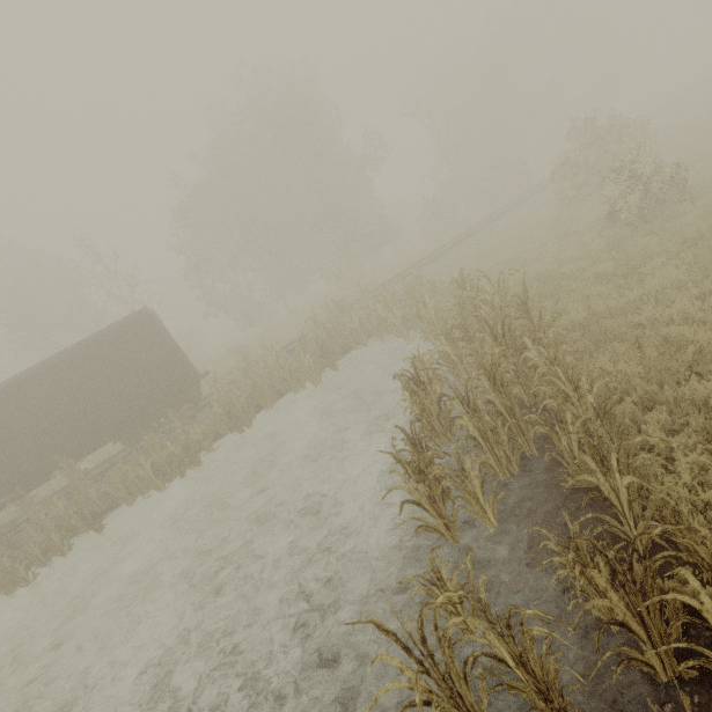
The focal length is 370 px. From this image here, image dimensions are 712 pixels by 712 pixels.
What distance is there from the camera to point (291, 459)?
10340mm

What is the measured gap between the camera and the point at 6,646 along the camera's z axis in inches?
372

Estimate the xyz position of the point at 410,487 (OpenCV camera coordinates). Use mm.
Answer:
(728, 1767, 4925)

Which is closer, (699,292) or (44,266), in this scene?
(699,292)

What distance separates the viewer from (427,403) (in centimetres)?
654

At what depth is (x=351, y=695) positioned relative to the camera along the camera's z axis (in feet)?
14.0

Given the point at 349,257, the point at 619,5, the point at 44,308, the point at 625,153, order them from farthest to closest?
the point at 619,5
the point at 44,308
the point at 349,257
the point at 625,153

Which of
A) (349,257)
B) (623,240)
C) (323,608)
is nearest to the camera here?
(323,608)

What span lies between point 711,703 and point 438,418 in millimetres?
4614

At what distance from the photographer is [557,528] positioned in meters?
4.67

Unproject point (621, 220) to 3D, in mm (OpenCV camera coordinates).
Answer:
(8433, -4302, 11738)

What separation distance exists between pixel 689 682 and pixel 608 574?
963mm

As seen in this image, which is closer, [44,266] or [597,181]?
[597,181]

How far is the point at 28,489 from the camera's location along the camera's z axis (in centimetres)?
1382

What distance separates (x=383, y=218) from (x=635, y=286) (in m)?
22.7

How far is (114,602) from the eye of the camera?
8.68m

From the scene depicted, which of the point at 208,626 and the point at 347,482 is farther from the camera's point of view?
the point at 347,482

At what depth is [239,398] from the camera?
46.1ft

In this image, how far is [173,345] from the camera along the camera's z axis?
16111mm

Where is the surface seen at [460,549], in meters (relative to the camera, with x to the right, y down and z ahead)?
(1.46, 2.71, 5.14)

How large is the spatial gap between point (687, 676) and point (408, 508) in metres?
3.82
